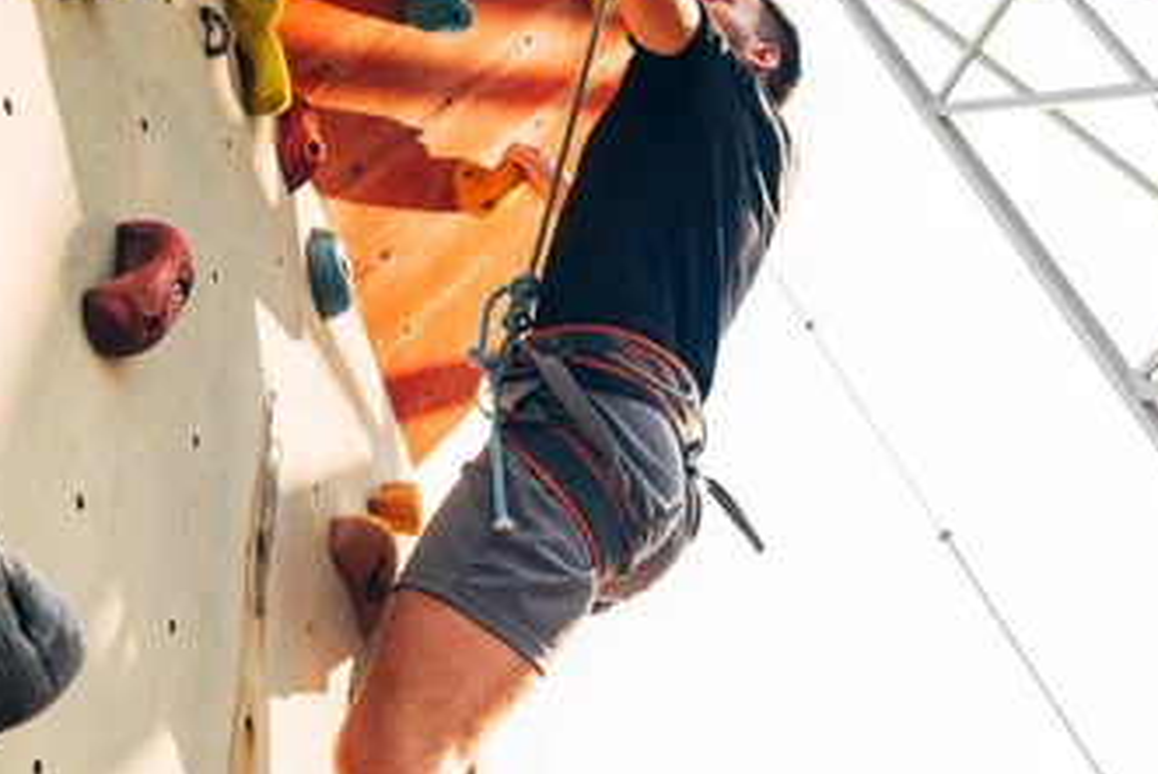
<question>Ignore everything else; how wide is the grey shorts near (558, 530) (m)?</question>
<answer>about 0.442 m</answer>
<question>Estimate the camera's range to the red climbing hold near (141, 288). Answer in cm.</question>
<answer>about 164.0 cm</answer>
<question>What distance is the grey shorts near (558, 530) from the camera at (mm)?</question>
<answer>about 2188 mm</answer>
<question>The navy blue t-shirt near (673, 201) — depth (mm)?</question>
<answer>about 2544 mm</answer>
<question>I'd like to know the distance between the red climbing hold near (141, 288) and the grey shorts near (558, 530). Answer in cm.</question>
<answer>about 77.5 cm</answer>
